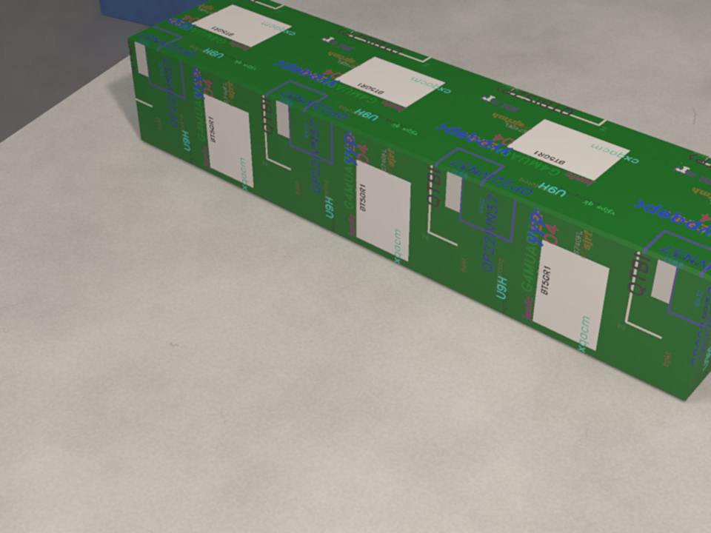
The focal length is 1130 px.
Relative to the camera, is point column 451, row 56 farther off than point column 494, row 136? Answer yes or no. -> yes
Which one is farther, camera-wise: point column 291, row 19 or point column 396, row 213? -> point column 291, row 19
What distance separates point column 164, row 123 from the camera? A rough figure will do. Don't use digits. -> thirteen inches
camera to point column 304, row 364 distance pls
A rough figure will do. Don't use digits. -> eleven inches
